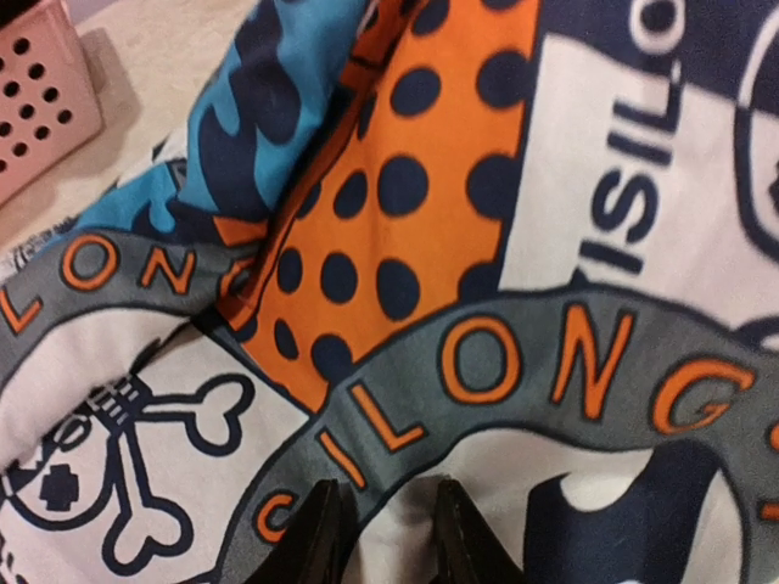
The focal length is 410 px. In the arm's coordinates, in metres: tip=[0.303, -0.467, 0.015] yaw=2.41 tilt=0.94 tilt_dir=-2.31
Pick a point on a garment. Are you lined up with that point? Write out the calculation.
Garment: at (482, 264)
Where the gripper would land if lowered straight down: (387, 500)
Offset right in the image ≈ 0.016 m
Offset up in the image ≈ 0.038 m
Image right, in the arm's axes = (cos(yaw), sin(yaw)) = (cos(2.41), sin(2.41)) = (-0.744, 0.668)
Image up, in the arm's axes = (-sin(yaw), cos(yaw)) = (-0.668, -0.744)
Move = offset right · image right + offset up · image up = 0.016 · (-0.744, 0.668) + 0.038 · (-0.668, -0.744) = (-0.037, -0.018) m
New position = tip + move = (0.303, -0.467) + (-0.037, -0.018) = (0.266, -0.485) m
Distance to move = √((-0.037)² + (-0.018)²) = 0.041 m
Lined up (within 0.02 m)? 0.041 ≥ 0.02, so no
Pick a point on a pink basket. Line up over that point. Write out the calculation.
Pink basket: at (50, 110)
Where the gripper would land if lowered straight down: (387, 500)
Offset right in the image ≈ -0.168 m
Offset up in the image ≈ 0.146 m
Image right, in the arm's axes = (cos(yaw), sin(yaw)) = (cos(2.41), sin(2.41)) = (-0.744, 0.668)
Image up, in the arm's axes = (-sin(yaw), cos(yaw)) = (-0.668, -0.744)
Move = offset right · image right + offset up · image up = -0.168 · (-0.744, 0.668) + 0.146 · (-0.668, -0.744) = (0.027, -0.221) m
New position = tip + move = (0.303, -0.467) + (0.027, -0.221) = (0.330, -0.688) m
Distance to move = √(0.027² + (-0.221)²) = 0.223 m
Lined up to begin with (within 0.02 m)? 0.223 ≥ 0.02, so no
